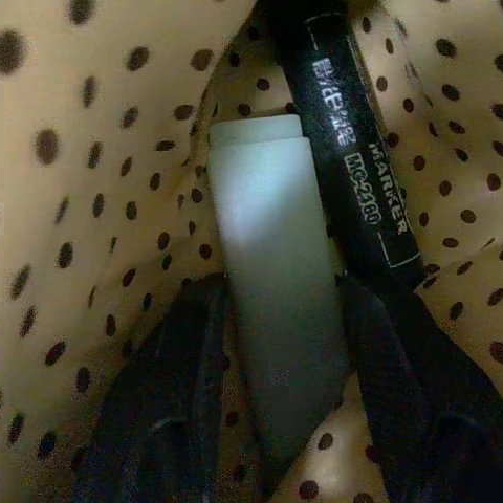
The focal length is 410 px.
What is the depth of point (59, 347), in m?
0.067
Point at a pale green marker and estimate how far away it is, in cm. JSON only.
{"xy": [272, 252], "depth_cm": 9.4}
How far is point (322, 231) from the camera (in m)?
0.101
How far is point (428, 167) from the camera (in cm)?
10.6
